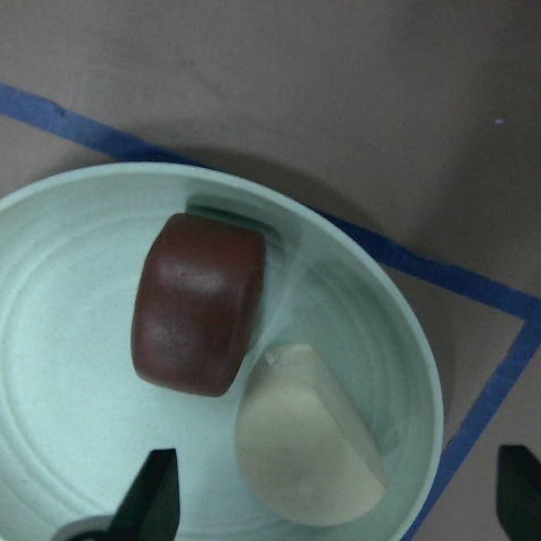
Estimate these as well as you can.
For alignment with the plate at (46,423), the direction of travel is left.
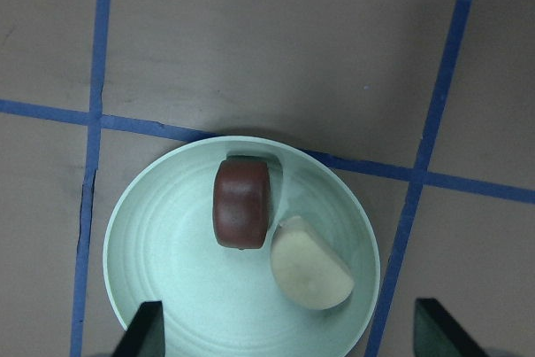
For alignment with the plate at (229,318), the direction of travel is left.
